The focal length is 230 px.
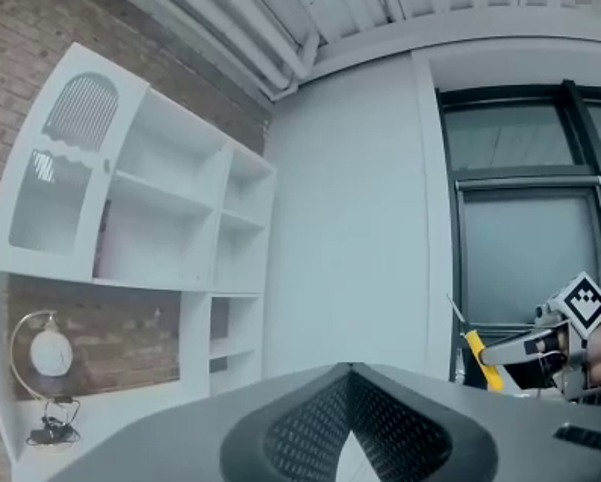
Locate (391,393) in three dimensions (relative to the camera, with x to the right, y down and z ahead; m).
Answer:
(0.030, 0.055, 0.067)

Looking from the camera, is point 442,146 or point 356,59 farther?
point 356,59

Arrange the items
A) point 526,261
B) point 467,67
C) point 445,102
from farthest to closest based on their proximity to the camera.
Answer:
point 445,102 → point 467,67 → point 526,261

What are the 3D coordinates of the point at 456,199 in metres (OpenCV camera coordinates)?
(0.834, -0.236, 1.041)

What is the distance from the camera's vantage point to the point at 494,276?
2.930 ft

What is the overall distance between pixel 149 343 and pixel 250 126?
1.441 m

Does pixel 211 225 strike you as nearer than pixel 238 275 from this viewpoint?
Yes

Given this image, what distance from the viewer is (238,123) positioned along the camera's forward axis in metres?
1.463

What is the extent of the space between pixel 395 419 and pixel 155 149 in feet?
4.017

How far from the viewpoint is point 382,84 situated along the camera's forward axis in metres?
1.203

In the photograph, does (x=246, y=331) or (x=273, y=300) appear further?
(x=273, y=300)

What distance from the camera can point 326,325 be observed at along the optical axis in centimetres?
108.0

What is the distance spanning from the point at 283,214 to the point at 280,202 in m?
0.091

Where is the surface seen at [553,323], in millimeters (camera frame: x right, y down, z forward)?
(332, 113, 179)

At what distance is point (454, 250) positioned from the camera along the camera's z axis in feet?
3.170

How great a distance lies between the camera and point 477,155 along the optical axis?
1.085 meters

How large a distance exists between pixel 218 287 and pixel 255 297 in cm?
23.5

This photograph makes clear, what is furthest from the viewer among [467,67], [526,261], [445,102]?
[445,102]

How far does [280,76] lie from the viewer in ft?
4.274

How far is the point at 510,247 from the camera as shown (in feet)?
2.843

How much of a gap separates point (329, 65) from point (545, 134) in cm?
149.9

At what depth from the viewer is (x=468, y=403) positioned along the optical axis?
2.01 inches

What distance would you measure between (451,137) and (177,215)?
1651 mm
